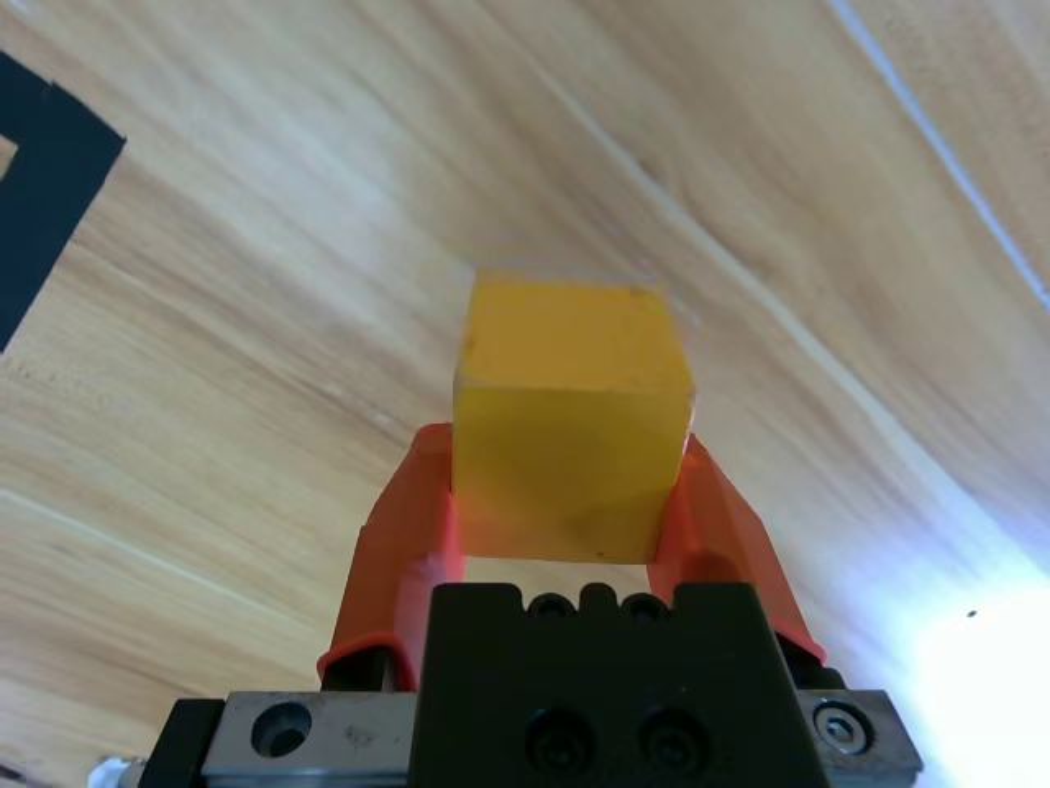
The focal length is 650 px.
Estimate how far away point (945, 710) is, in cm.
35.6
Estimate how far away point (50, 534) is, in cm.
22.9
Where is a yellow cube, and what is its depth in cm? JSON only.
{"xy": [571, 411], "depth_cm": 11.2}
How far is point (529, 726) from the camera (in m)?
0.067
